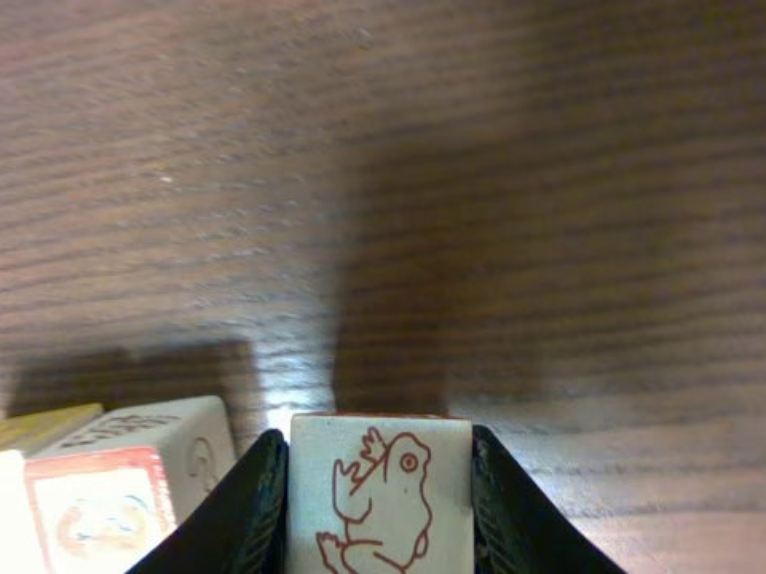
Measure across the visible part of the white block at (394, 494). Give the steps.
True span ≈ 2.9 cm
Edge pixels: (289, 494), (469, 494)
Span in the image = 469 - 289 = 180 px
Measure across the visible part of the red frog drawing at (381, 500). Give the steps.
True span ≈ 1.5 cm
Edge pixels: (334, 500), (426, 500)
Span in the image = 426 - 334 = 92 px
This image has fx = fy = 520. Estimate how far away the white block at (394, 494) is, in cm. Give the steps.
Distance from the camera = focal length * true span / span in the image = 520 * 2.9 / 180 = 8.4 cm
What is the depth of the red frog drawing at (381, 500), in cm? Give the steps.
Distance from the camera = focal length * true span / span in the image = 520 * 1.5 / 92 = 8.5 cm
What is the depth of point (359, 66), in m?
0.11
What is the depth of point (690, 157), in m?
0.11
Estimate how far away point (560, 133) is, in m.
0.11
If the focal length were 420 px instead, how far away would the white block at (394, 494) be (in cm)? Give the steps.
Distance from the camera = focal length * true span / span in the image = 420 * 2.9 / 180 = 6.8 cm
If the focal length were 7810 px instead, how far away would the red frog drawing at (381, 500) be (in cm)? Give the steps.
Distance from the camera = focal length * true span / span in the image = 7810 * 1.5 / 92 = 127.3 cm
